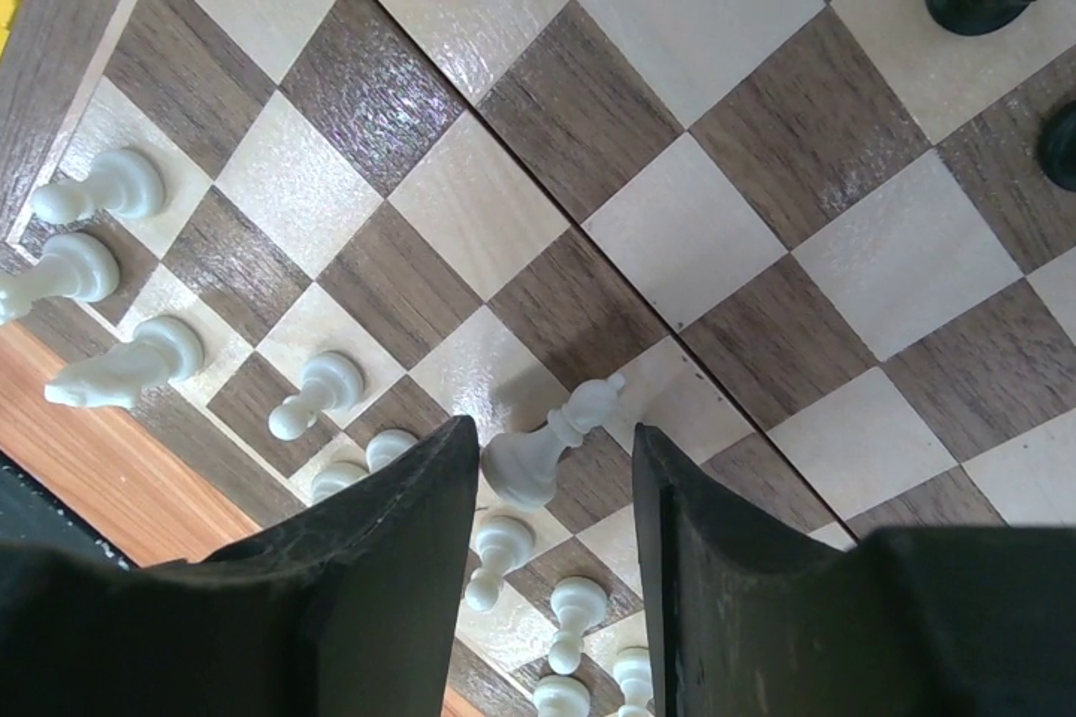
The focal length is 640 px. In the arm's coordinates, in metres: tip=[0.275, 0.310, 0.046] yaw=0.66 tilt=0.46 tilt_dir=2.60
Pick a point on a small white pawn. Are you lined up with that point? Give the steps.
Small white pawn: pixel (120, 187)
Going straight down, the gripper lands at: (552, 432)
Offset right in the image: about -0.097 m
Offset up in the image: about 0.055 m
Image right, in the arm's axes = (cos(yaw), sin(yaw)) = (cos(0.66), sin(0.66)) = (0.790, 0.613)
Image up, in the arm's axes = (-sin(yaw), cos(yaw)) = (-0.613, 0.790)
Move = offset right * image right + offset up * image up = -0.097 * (0.790, 0.613) + 0.055 * (-0.613, 0.790) = (-0.110, -0.016) m
Goal = tip + move = (0.275, 0.310) + (-0.110, -0.016) = (0.165, 0.294) m
Length of the move = sqrt((-0.110)^2 + (-0.016)^2) = 0.111 m
Lined up (within 0.02 m)? 0.111 >= 0.02, so no
